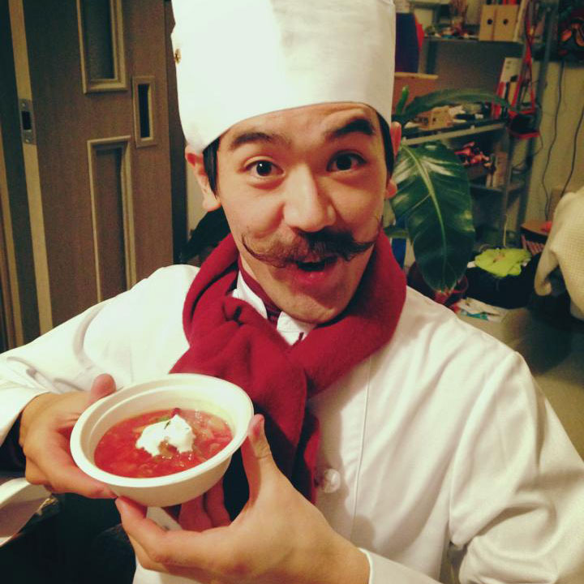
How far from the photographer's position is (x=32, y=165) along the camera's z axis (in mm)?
1943

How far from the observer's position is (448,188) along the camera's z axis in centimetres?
166

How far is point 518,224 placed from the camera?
486 centimetres

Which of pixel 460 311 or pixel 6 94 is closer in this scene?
pixel 6 94

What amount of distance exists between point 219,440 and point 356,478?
0.32m

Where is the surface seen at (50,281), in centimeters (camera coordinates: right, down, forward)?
(-89, -4, 208)

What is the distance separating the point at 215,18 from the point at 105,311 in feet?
2.04

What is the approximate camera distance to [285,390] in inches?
31.6

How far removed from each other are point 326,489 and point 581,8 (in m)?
4.47

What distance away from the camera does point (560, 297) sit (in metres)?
3.13

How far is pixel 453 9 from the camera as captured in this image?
13.6ft

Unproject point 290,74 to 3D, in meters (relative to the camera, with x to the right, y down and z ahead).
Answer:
(0.00, -0.30, 0.77)

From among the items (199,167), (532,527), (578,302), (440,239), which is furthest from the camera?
(578,302)

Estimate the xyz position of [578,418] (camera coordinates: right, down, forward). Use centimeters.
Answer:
(119, 53, 233)

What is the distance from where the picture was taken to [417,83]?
8.97 ft

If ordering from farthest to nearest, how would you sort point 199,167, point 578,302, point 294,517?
point 578,302 → point 199,167 → point 294,517

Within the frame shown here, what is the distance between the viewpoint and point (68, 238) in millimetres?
2100

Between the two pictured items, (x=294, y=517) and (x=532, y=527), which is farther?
(x=532, y=527)

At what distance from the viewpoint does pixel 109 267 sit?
2.34m

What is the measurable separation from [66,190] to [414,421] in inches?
64.6

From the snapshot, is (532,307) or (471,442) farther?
(532,307)

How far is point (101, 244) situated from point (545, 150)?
388 centimetres

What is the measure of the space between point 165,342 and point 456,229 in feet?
3.09
